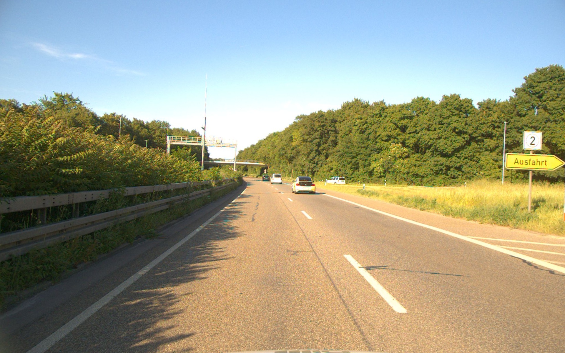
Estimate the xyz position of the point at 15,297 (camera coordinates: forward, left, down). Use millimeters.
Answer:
(5682, 3248, 1414)

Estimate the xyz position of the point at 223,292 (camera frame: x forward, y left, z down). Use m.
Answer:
(6.40, 0.85, 1.53)

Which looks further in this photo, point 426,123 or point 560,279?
point 426,123

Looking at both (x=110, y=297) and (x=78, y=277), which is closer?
(x=110, y=297)

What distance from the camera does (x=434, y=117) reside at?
78.3 metres

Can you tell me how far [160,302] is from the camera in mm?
5835

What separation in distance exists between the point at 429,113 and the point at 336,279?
7625 centimetres

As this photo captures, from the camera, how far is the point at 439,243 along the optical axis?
11391mm

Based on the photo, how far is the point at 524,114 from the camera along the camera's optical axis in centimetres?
7524

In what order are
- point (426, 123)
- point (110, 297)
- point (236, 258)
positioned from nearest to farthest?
point (110, 297) < point (236, 258) < point (426, 123)

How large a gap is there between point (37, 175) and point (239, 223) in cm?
836

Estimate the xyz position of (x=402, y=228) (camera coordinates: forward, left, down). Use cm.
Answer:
(1437, -348, 159)

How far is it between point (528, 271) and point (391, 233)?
5.12 m

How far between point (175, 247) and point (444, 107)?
7190 centimetres

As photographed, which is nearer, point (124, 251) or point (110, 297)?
point (110, 297)

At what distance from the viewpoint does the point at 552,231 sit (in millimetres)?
13125

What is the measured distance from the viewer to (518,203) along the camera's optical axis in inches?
764

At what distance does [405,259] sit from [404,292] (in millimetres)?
2661

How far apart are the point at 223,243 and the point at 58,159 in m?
4.01

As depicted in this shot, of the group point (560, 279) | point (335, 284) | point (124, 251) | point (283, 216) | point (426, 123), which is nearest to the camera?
point (335, 284)

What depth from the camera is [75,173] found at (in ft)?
25.4

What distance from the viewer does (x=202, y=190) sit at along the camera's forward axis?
23989 mm

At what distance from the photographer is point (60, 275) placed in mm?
6740
